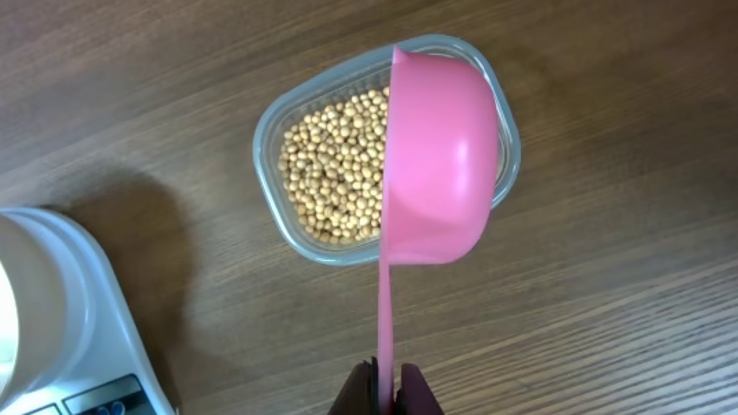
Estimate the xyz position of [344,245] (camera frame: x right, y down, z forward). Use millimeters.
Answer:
(-16, 25, 292)

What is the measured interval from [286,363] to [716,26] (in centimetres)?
41.6

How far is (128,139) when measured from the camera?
374 millimetres

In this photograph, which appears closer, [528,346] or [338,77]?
[338,77]

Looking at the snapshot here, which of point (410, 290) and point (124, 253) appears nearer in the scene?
point (410, 290)

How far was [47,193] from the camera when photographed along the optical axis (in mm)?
383

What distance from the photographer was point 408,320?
346 millimetres

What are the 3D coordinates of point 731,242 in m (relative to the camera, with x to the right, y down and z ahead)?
(0.271, 0.026, 0.318)

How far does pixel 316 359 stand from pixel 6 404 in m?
0.198

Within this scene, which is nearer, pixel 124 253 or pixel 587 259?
pixel 587 259

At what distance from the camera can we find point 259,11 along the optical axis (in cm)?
36.1

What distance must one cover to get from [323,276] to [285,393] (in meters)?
0.101

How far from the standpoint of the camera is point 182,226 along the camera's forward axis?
368 mm

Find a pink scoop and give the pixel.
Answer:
(436, 154)

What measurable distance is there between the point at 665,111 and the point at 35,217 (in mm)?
487

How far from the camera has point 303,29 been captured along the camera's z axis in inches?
14.05

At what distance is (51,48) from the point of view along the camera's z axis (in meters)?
0.383

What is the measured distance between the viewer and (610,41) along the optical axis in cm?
32.9
